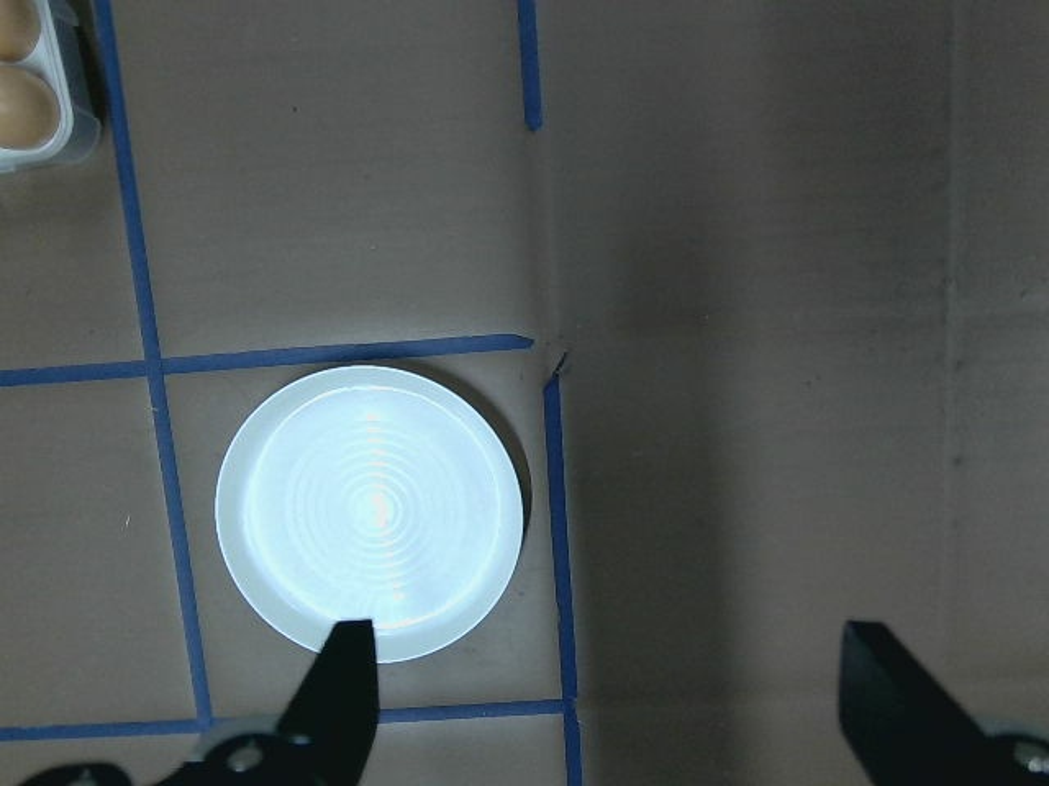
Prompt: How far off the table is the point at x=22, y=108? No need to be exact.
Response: ~5 cm

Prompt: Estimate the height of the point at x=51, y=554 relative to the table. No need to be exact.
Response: ~0 cm

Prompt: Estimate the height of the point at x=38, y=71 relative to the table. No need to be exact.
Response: ~3 cm

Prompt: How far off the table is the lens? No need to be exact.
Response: ~44 cm

